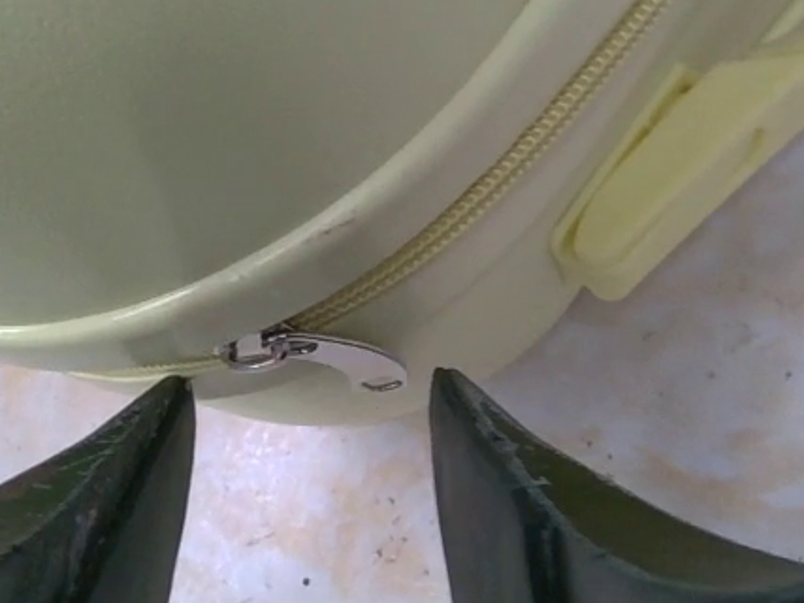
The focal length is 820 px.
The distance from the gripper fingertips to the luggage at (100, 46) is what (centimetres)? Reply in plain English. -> About 8 cm from the luggage at (100, 46).
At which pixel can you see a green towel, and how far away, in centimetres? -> I don't see a green towel.
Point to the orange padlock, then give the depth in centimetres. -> This photo doesn't show any orange padlock.
